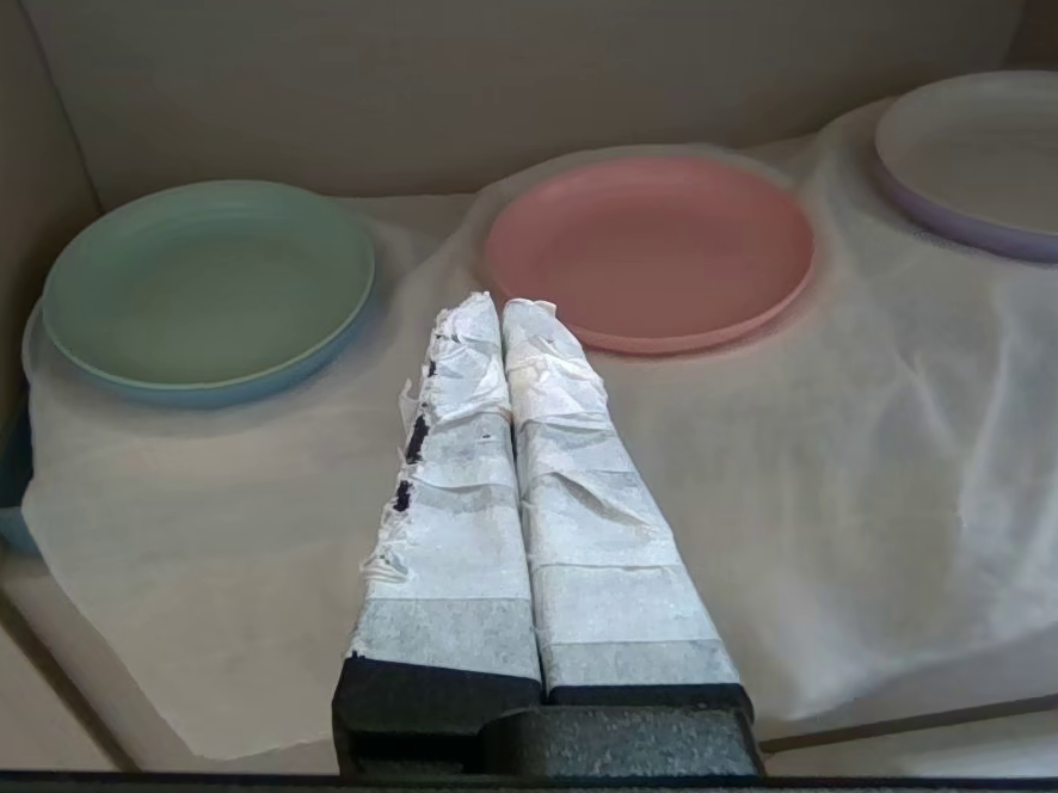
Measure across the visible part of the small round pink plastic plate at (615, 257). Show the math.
True span ≈ 20.0 cm
Opposite edges: (484, 263), (814, 249)
Apparent span = √((814 − 484)² + (263 − 249)²) = 330 px
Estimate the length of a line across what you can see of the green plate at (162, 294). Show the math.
True span ≈ 19.0 cm
Opposite edges: (42, 294), (370, 294)
Apparent span = 370 − 42 = 328 px
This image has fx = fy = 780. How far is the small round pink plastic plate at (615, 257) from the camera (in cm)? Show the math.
Depth = focal length × true span / apparent span = 780 × 20.0 / 330 = 47.3 cm
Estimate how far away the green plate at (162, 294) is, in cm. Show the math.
Depth = focal length × true span / apparent span = 780 × 19.0 / 328 = 45.2 cm
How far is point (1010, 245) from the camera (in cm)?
44.4
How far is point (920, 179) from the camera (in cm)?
51.2
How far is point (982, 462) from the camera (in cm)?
43.9
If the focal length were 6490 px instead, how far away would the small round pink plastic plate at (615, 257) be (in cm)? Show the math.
Depth = focal length × true span / apparent span = 6490 × 20.0 / 330 = 393.3 cm
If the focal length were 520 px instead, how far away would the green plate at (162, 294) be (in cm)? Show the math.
Depth = focal length × true span / apparent span = 520 × 19.0 / 328 = 30.1 cm
